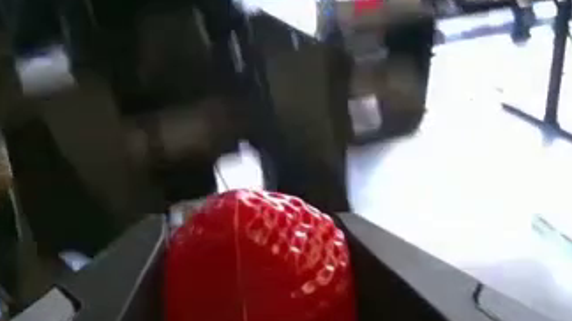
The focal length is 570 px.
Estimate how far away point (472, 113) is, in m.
3.392
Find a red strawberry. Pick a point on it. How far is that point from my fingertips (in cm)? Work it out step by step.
Where the fingertips would meet: pixel (260, 232), depth ≈ 10.9 cm
Red strawberry: pixel (260, 313), depth ≈ 8.3 cm
Ahead = object depth - fingertip depth = 8.3 - 10.9 = -2.6 cm
Right of the fingertips ≈ -0.2 cm
Down from the fingertips ≈ 0.7 cm
Straight-line distance = √(ahead² + right² + down²) = √((-2.6)² + (-0.2)² + 0.7²) = 2.7 cm
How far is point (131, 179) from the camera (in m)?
0.163
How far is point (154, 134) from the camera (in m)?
0.178
